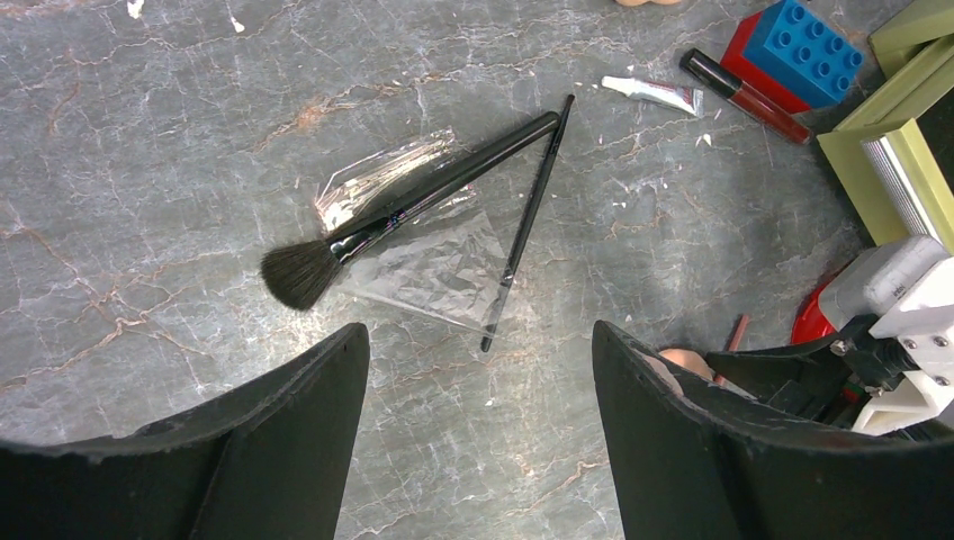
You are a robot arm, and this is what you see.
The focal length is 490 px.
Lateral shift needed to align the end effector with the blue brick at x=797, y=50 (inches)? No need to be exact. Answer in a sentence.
The left-right offset of the blue brick at x=797, y=50 with respect to the end effector is 7 inches to the right.

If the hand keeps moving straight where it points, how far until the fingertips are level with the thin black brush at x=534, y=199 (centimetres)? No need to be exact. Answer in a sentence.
Along the gripper's pointing direction, the thin black brush at x=534, y=199 lies ahead of the fingertips by 14 centimetres.

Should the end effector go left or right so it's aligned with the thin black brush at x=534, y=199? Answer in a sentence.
In the photo, the thin black brush at x=534, y=199 is found to the right of the gripper.

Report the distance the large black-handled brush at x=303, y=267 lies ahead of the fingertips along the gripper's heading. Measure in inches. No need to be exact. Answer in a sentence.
Along the gripper's pointing direction, the large black-handled brush at x=303, y=267 lies ahead of the fingertips by 3 inches.

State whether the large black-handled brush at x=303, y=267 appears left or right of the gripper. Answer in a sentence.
For alignment with the large black-handled brush at x=303, y=267, the direction of travel is left.

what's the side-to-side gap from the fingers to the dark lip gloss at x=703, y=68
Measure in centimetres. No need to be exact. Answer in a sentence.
With respect to the gripper tips, the lateral displacement of the dark lip gloss at x=703, y=68 is 14 centimetres to the right.

